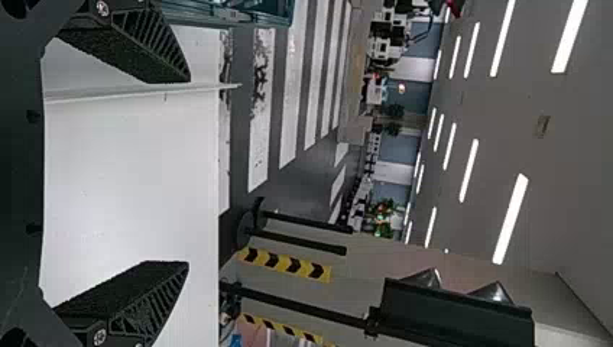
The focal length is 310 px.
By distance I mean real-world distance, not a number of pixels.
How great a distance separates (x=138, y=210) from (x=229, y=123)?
1783 mm

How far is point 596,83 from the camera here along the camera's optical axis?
8.741 feet

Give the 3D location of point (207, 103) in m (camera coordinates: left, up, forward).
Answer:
(0.171, 0.118, 0.538)

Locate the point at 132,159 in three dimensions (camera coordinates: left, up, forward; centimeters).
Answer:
(22.3, 1.6, 39.9)

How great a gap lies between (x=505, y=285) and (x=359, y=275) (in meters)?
1.194

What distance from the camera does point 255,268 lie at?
2.665 m

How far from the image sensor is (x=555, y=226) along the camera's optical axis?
9.447 feet

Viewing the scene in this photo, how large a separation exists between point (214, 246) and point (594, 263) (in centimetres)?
292.8

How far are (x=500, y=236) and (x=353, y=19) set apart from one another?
4587 millimetres

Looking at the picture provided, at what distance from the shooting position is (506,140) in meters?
4.406

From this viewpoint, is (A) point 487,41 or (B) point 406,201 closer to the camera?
(A) point 487,41

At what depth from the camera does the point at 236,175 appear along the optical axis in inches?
94.13

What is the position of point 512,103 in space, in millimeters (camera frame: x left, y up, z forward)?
(-2950, 987, 4457)

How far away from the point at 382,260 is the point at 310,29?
261.3 cm

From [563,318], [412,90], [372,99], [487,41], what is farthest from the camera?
[412,90]

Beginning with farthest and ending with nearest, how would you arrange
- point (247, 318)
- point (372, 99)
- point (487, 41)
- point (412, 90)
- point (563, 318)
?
1. point (412, 90)
2. point (372, 99)
3. point (487, 41)
4. point (247, 318)
5. point (563, 318)

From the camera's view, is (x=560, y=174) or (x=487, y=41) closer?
(x=560, y=174)

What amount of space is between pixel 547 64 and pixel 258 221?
374.5 cm

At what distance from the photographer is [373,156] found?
14.937 meters

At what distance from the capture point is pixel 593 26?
2868 millimetres

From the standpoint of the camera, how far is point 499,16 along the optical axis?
5.827 metres

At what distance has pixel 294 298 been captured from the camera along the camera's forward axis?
8.576ft

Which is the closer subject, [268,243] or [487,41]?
[268,243]
